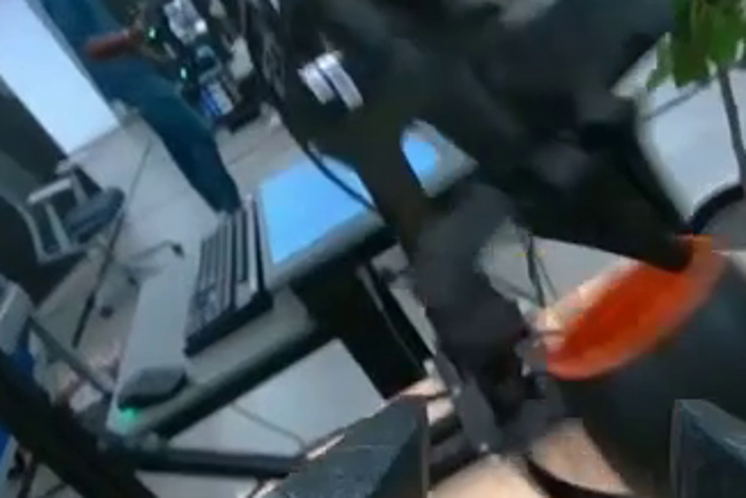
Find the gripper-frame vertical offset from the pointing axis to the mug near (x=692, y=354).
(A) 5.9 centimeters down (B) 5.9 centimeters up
(A) 5.9 centimeters down
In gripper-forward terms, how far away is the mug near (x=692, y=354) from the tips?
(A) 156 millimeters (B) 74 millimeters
(A) 156 millimeters
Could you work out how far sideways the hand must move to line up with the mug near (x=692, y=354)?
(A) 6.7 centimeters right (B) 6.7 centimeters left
(A) 6.7 centimeters right
